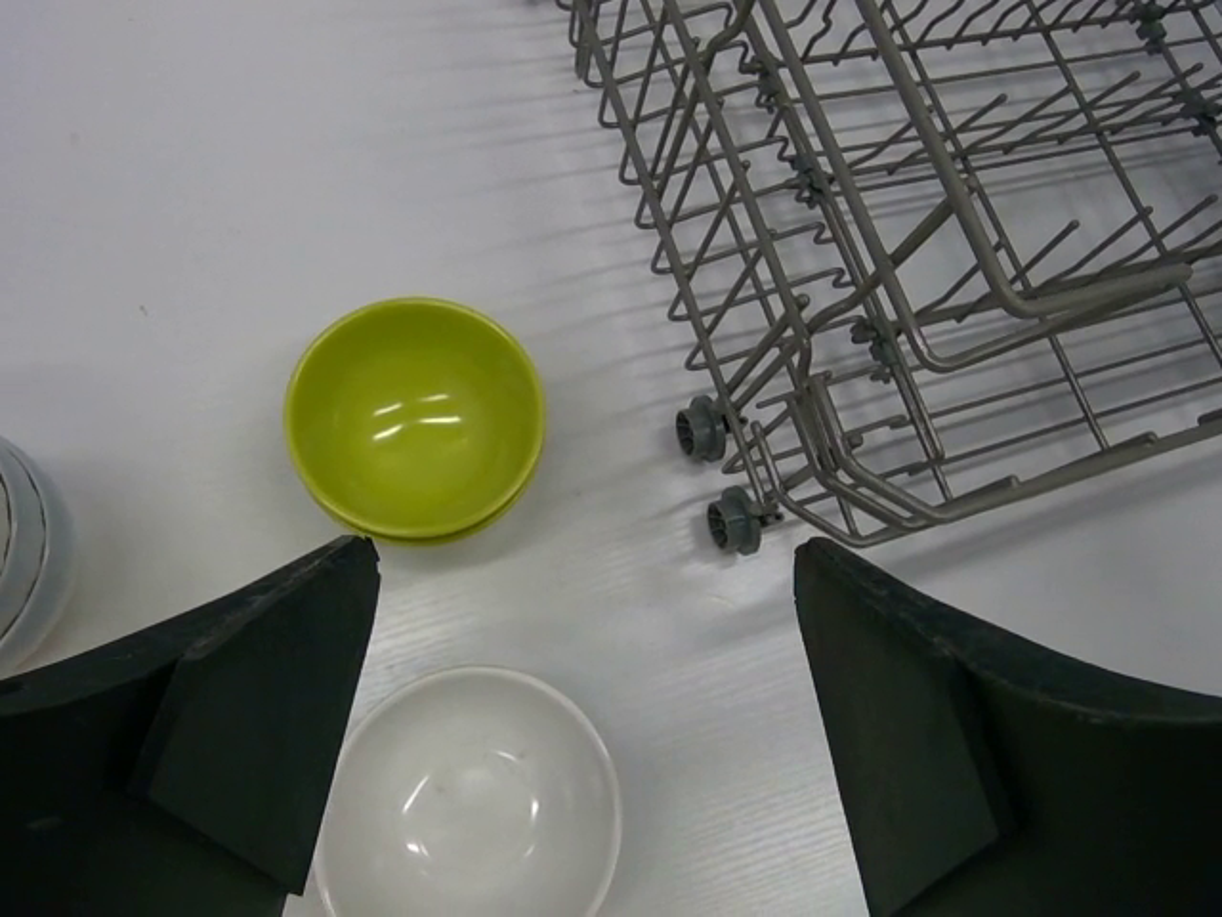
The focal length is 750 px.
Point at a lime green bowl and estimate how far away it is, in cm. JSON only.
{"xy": [413, 405], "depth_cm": 36.8}
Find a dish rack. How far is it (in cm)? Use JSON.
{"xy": [936, 218], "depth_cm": 20.5}
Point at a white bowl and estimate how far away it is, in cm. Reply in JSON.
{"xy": [472, 807], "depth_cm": 33.2}
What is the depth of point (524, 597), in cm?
37.3
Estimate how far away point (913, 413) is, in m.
0.421
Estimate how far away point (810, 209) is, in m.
0.450
